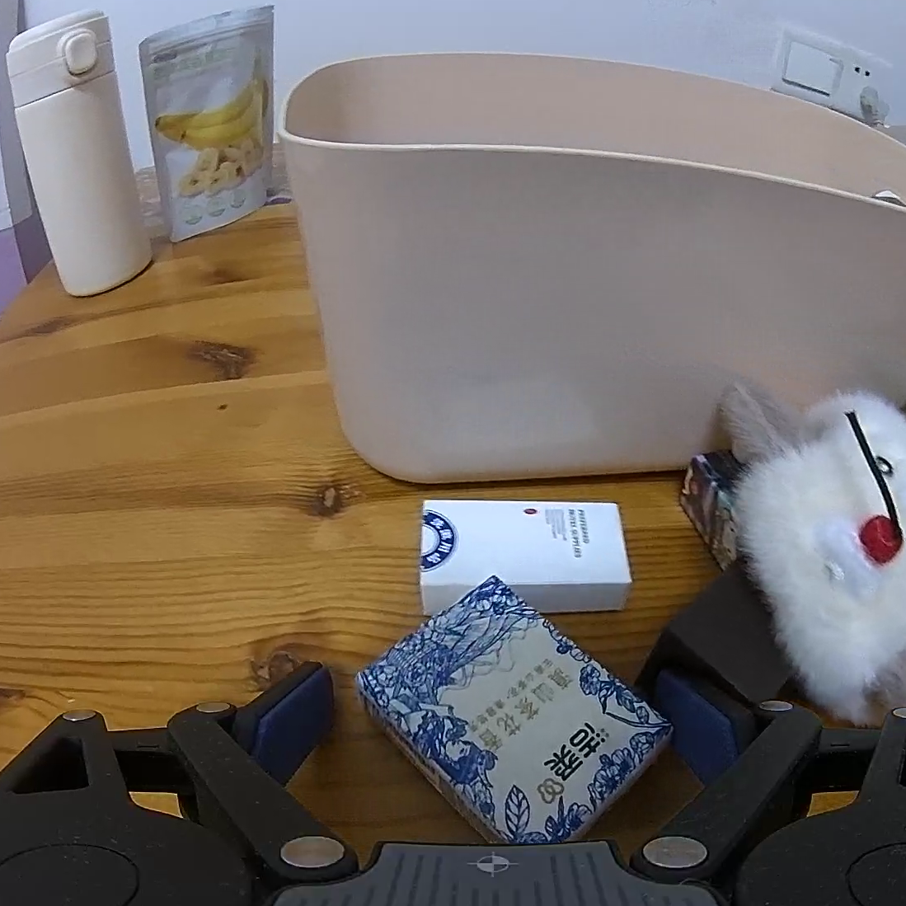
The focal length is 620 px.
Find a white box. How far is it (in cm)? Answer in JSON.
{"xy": [559, 553], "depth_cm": 17.6}
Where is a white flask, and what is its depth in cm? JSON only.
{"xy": [82, 166], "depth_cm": 24.1}
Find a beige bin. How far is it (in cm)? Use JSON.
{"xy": [549, 251], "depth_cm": 13.1}
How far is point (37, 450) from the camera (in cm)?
21.8
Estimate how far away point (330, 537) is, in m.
0.20
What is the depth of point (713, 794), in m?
0.07
